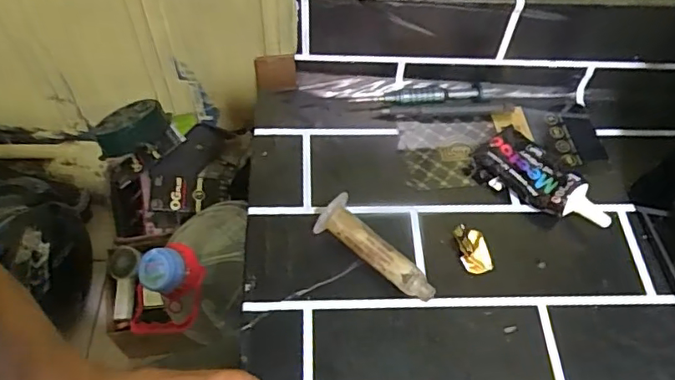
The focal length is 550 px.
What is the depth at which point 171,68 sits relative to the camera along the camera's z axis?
1167 mm

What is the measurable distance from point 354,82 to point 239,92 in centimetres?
83.8

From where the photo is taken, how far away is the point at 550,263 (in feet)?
1.231

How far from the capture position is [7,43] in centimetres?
111.9

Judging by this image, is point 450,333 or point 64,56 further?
point 64,56

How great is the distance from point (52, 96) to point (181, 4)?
41.3 cm

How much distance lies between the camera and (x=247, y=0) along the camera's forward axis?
1042mm

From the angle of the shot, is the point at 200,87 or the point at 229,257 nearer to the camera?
the point at 229,257

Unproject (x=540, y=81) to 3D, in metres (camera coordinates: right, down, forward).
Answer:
(0.165, -0.088, 0.449)

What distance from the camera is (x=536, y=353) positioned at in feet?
1.118

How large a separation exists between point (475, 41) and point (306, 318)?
0.238m

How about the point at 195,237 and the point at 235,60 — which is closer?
the point at 195,237

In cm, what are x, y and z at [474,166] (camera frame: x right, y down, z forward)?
(10.2, -1.7, 41.0)

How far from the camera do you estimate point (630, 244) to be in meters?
0.388

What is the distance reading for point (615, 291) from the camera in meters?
0.364

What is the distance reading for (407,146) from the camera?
424 millimetres

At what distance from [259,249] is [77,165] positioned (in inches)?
39.42

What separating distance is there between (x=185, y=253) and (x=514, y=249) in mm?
495

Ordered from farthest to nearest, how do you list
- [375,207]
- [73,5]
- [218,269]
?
[73,5] > [218,269] > [375,207]

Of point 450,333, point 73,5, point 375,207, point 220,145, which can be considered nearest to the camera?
point 450,333

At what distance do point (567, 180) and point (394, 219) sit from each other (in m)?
0.122

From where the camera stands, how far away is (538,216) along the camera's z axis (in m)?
0.395

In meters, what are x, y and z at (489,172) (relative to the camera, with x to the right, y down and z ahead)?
(0.111, -0.013, 0.406)
